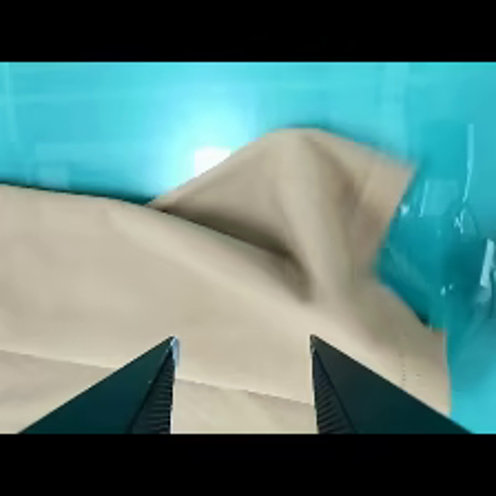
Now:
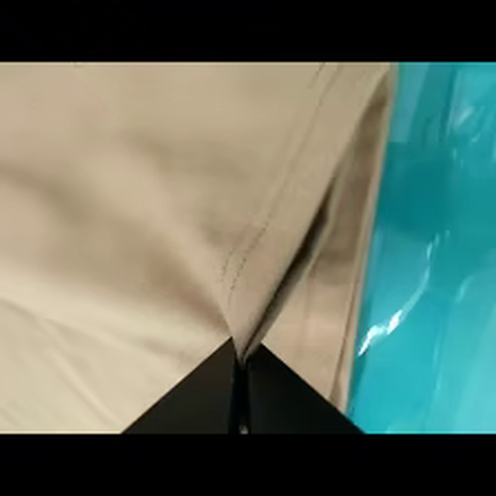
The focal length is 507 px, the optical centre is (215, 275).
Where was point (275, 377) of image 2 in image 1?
on the gripper
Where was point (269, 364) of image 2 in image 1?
on the gripper
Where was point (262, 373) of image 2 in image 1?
on the gripper
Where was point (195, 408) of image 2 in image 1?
on the gripper
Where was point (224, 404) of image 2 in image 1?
on the gripper
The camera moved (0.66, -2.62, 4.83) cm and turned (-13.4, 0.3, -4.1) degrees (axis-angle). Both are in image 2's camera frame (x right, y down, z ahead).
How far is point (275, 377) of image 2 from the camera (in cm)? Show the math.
Match in image 1: it moves with the camera, so can't triangulate
Depth ~ 13.4 cm
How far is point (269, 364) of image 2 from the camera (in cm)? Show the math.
Match in image 1: it moves with the camera, so can't triangulate
Depth ~ 14.3 cm
